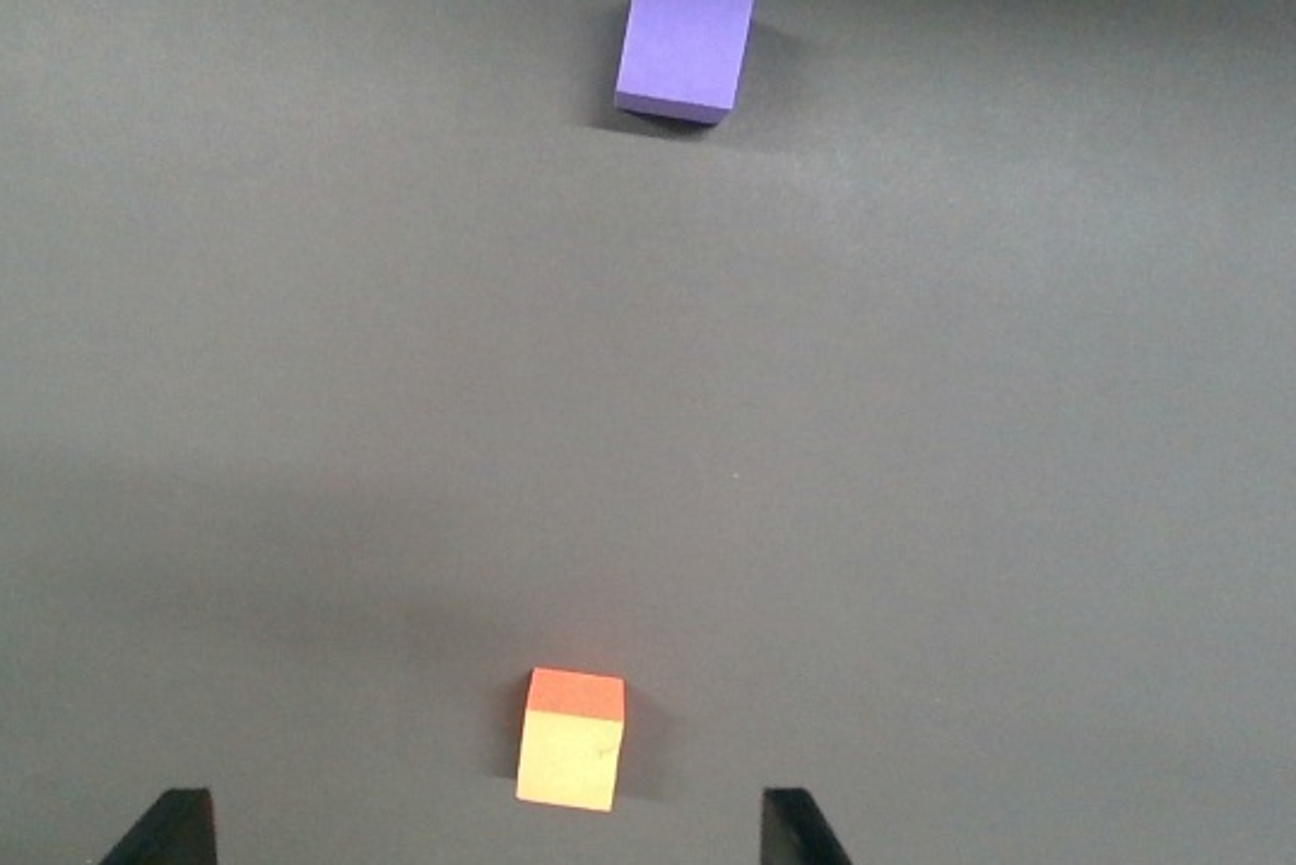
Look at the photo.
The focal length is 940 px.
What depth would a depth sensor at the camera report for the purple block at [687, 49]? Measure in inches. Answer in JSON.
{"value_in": 19}

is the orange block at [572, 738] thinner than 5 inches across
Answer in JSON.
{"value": true}

